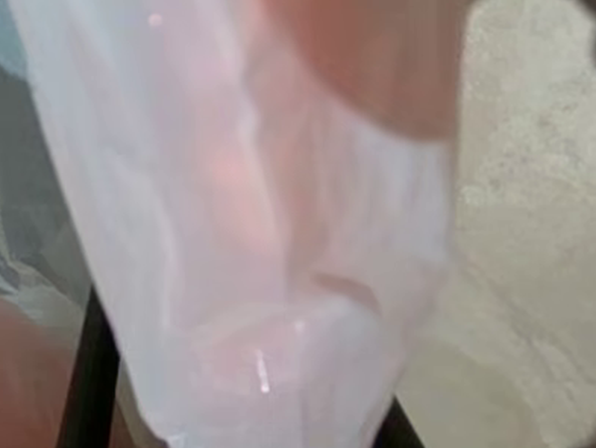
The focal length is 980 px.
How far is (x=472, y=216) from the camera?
486 mm

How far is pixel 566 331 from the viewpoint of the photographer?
498 mm

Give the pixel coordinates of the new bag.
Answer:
(208,201)

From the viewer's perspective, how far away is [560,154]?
456 millimetres

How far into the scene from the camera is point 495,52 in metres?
0.445

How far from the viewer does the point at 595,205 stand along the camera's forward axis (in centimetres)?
46.2

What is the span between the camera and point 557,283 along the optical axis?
48.7 cm

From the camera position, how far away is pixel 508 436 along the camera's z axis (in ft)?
1.769

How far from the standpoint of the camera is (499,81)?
17.66 inches
